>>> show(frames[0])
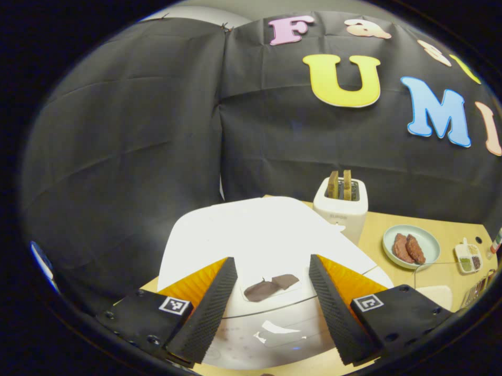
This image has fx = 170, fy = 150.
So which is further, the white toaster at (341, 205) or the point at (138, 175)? The point at (138, 175)
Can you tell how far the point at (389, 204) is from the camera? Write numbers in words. Five hundred forty-five millimetres
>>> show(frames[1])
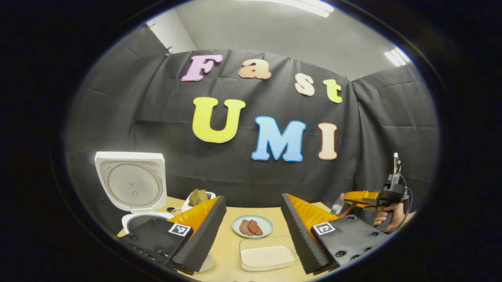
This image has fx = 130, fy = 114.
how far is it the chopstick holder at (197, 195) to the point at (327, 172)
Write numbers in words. Eight hundred eighty-nine millimetres
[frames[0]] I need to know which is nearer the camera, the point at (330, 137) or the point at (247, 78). The point at (330, 137)
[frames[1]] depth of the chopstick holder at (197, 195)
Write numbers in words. Four hundred ninety-six millimetres
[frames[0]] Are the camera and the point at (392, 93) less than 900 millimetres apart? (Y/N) Y
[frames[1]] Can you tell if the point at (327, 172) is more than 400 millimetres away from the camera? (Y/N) Y
